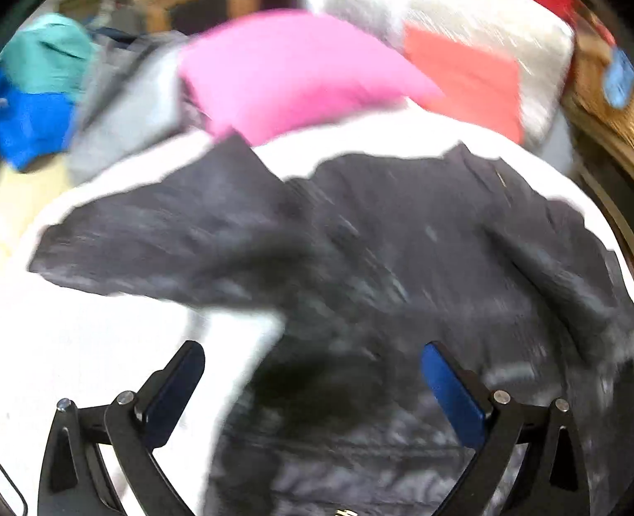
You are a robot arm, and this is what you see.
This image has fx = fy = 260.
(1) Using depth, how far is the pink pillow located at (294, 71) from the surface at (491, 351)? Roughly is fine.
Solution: approx 42 centimeters
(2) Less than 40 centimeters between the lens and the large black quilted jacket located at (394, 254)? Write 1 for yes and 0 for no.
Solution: 1
